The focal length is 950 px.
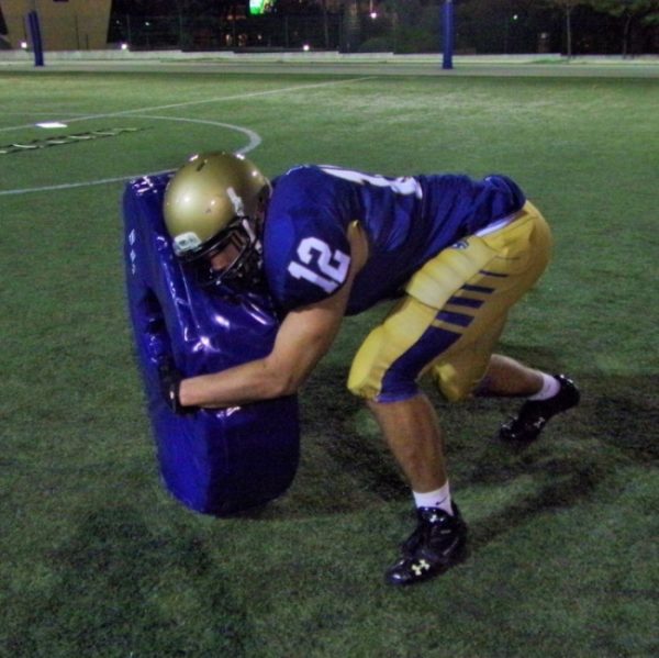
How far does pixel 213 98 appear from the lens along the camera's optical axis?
665 inches

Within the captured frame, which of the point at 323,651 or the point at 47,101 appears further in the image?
the point at 47,101

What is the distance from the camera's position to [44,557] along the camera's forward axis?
278 cm

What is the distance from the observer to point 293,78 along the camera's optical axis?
21844mm

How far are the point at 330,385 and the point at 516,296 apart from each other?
1366 millimetres

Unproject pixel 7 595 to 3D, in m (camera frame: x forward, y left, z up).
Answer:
(2.61, 0.89, -0.74)

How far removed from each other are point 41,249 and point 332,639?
4431mm

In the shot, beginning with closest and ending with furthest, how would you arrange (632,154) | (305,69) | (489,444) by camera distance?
(489,444) < (632,154) < (305,69)

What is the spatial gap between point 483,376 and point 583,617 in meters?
0.85

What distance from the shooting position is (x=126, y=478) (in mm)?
3246

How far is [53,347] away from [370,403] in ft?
7.34

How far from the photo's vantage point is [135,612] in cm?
252

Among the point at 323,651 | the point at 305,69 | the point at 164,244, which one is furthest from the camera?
the point at 305,69

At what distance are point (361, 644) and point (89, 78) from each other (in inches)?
899

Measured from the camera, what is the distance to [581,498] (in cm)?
306

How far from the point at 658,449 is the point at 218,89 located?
16.9 m

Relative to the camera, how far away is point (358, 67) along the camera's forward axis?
26.1m

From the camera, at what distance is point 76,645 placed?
7.83 feet

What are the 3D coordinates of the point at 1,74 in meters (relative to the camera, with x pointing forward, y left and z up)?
(26.09, 9.05, 7.03)

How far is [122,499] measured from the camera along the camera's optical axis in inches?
122

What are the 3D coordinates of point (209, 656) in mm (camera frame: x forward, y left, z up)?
(2348, 299, -813)

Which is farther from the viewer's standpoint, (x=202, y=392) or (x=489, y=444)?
(x=489, y=444)
